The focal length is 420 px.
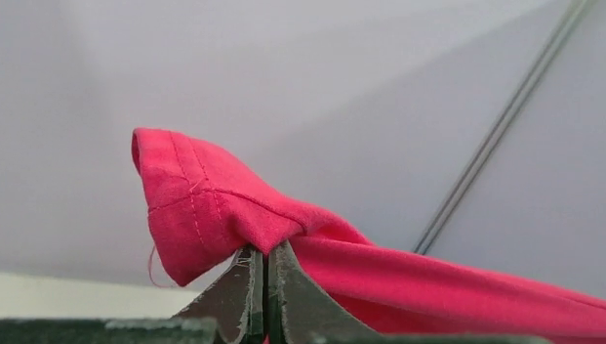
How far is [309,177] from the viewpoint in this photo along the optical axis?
0.917m

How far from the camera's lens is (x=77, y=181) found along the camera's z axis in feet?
2.333

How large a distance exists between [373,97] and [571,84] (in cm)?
43.5

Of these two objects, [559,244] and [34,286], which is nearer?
[34,286]

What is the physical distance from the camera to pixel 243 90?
76.3 centimetres

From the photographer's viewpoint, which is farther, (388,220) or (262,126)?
(388,220)

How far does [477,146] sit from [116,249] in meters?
0.873

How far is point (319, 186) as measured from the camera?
0.940m

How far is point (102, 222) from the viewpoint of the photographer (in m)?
0.764

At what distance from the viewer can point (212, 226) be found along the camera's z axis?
128 mm

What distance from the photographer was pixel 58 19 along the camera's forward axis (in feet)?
1.947

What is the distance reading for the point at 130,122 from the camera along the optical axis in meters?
0.705

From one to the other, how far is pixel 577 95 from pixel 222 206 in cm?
101.9

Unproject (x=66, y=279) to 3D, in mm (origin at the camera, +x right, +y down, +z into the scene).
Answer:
(-459, 209, 773)

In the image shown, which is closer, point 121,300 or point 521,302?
point 521,302

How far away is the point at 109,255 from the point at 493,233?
0.862 meters

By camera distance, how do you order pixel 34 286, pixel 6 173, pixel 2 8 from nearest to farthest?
pixel 2 8, pixel 6 173, pixel 34 286

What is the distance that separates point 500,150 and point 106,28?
89.5 centimetres

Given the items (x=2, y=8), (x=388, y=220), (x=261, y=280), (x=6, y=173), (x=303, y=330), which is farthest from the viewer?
(x=388, y=220)

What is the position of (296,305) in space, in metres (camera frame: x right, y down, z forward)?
(-0.001, 0.027, 0.084)

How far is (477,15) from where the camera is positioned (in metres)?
0.884

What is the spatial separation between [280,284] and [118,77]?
2.180ft

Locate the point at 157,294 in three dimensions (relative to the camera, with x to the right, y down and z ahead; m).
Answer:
(-0.305, 0.257, 0.850)
